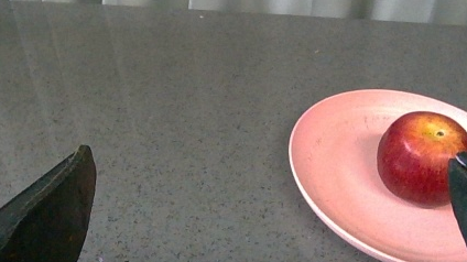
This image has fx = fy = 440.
[request] Seen in this image, does the gripper lie right or left of the plate @ 334,140?
[reply] left
[request] In the photo, does the apple lie right or left of the plate @ 334,140?
[reply] right
